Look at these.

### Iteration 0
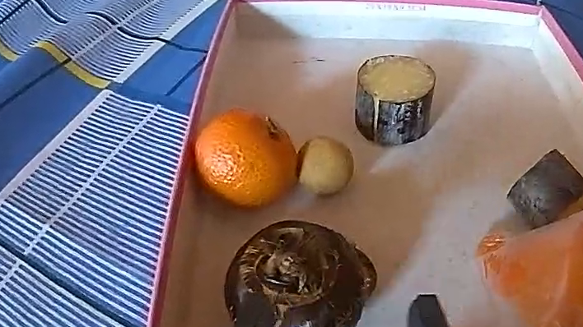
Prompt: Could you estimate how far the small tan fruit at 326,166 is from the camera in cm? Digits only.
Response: 19.7

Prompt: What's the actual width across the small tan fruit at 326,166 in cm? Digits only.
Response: 2.2


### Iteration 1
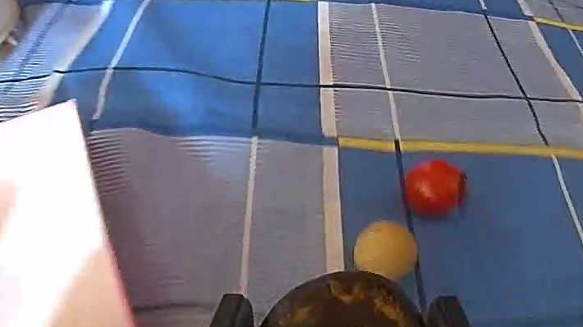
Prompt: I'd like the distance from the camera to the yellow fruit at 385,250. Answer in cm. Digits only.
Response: 21.1

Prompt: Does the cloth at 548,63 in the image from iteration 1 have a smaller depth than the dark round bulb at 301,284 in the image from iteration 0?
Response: No

